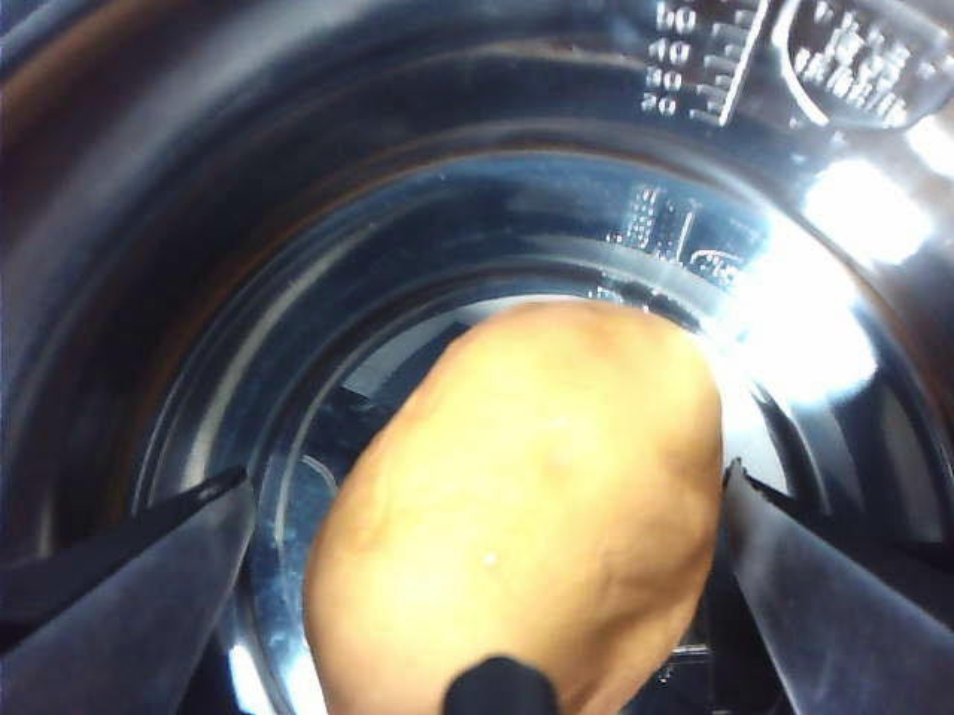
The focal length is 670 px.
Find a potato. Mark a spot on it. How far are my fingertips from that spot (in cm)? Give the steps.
Where the fingertips would meet: pixel (488, 485), depth ≈ 13.4 cm
Potato: pixel (522, 507), depth ≈ 9.1 cm
Ahead = object depth − fingertip depth = 9.1 − 13.4 = -4.3 cm
Right of the fingertips ≈ 0.5 cm
Down from the fingertips ≈ -0.5 cm
Distance = √(ahead² + right² + down²) = √((-4.3)² + 0.5² + (-0.5)²) = 4.4 cm
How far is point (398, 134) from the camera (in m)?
0.13
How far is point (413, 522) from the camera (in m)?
0.09
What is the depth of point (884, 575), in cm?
9.1
